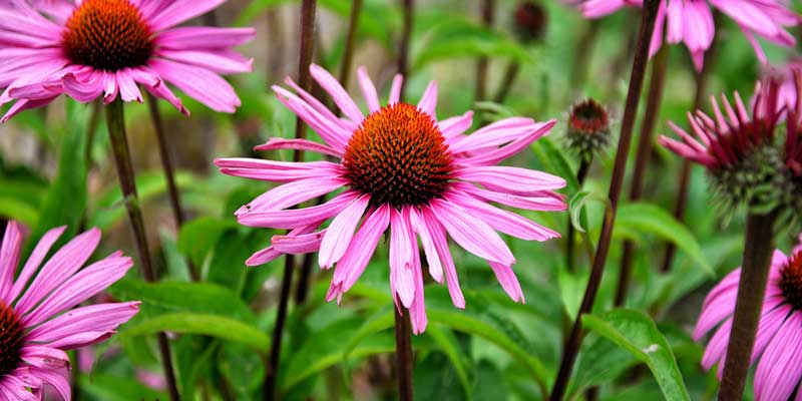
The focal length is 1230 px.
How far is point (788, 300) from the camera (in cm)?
37.9
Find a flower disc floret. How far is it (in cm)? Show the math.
Location: (398, 157)
Endpoints: (349, 140), (450, 175)
Span in pixels = sqrt((450 - 349)^2 + (175 - 140)^2) = 107 px
Actual span ≈ 3.2 cm
Distance from the camera = focal length * actual span / span in pixels = 1230 * 3.2 / 107 = 36.8 cm
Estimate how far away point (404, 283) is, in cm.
32.2
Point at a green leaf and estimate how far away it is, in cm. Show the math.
Location: (201, 328)
Endpoints: (128, 324), (269, 338)
Span in pixels = sqrt((269 - 128)^2 + (338 - 324)^2) = 142 px
Actual span ≈ 4.4 cm
Distance from the camera = focal length * actual span / span in pixels = 1230 * 4.4 / 142 = 38.1 cm
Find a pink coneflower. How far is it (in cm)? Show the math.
Location: (399, 188)
Endpoints: (222, 170), (564, 204)
Span in pixels = sqrt((564 - 222)^2 + (204 - 170)^2) = 344 px
Actual span ≈ 10.0 cm
Distance from the camera = focal length * actual span / span in pixels = 1230 * 10.0 / 344 = 35.8 cm
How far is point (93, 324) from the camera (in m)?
0.36
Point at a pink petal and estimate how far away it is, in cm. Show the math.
Location: (341, 233)
Endpoints: (321, 268), (364, 194)
Span in pixels = sqrt((364 - 321)^2 + (268 - 194)^2) = 86 px
Actual span ≈ 2.3 cm
Distance from the camera = focal length * actual span / span in pixels = 1230 * 2.3 / 86 = 32.9 cm
